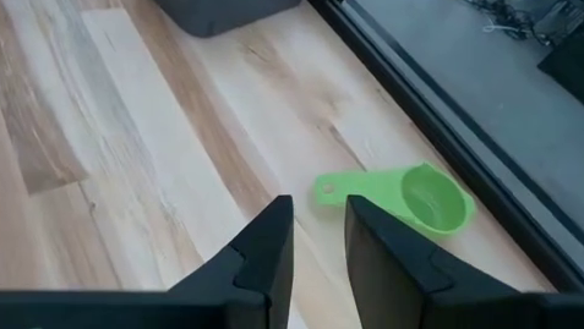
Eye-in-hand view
Prompt: Of point x=552, y=173 and point x=512, y=70, which has the smaller depth? Return JSON.
Response: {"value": "point x=552, y=173"}

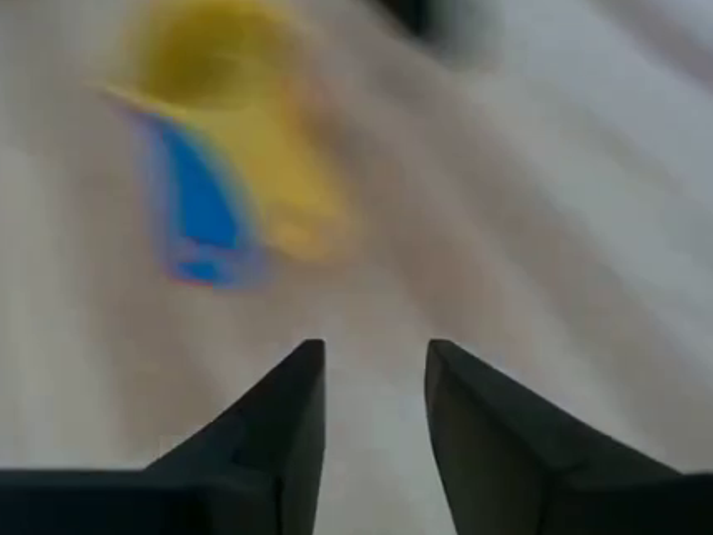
Prompt: Of point x=233, y=338 and point x=12, y=125, which has the smaller depth? Return JSON.
Response: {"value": "point x=233, y=338"}

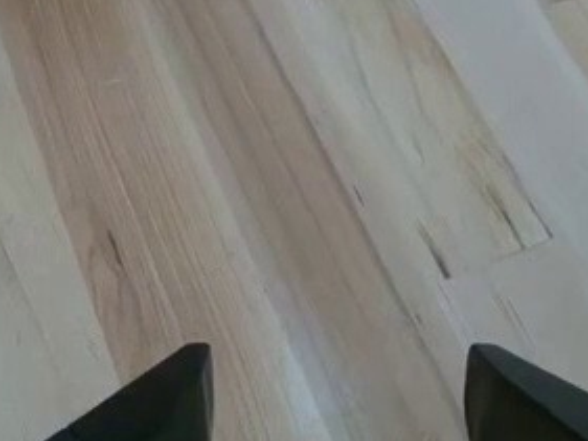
Prompt: Of point x=436, y=170 and point x=105, y=345, which has the smaller depth? Return JSON.
Response: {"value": "point x=105, y=345"}

